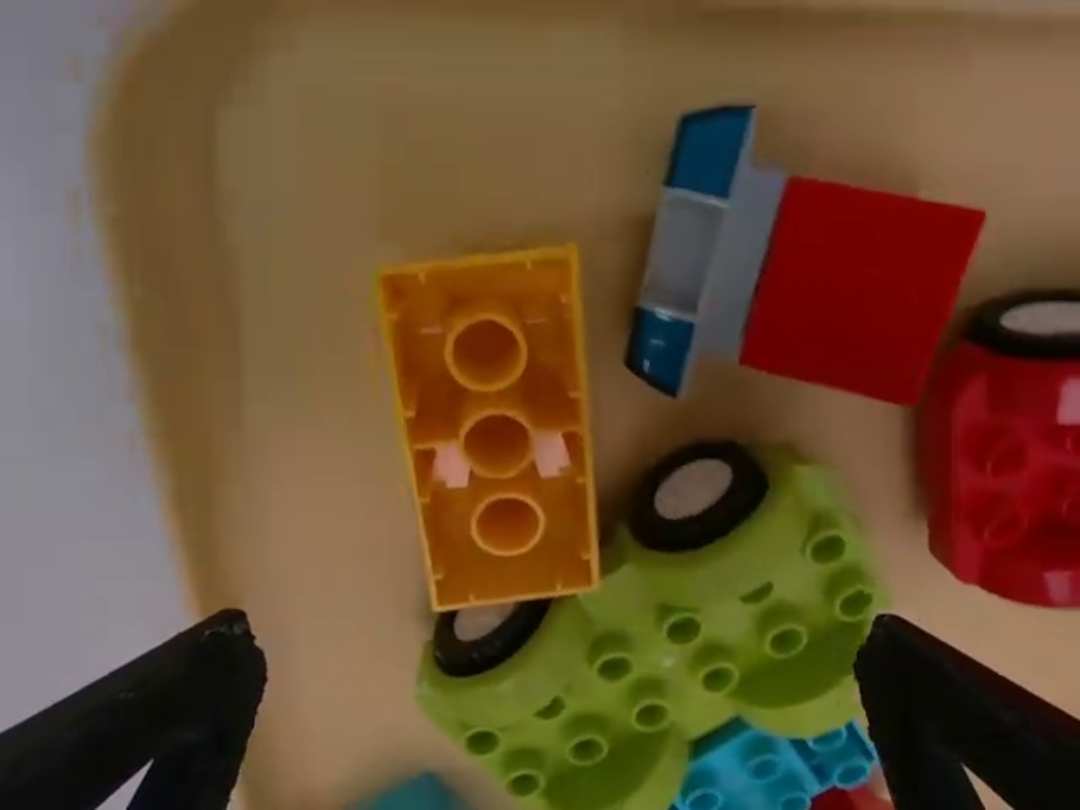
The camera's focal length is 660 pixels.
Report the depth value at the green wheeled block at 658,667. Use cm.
I'd say 14.0 centimeters.
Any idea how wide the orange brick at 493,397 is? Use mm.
I'd estimate 33 millimeters.
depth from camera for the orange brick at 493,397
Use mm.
116 millimeters.
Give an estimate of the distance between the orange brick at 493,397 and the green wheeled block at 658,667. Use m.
Looks like 0.070 meters.
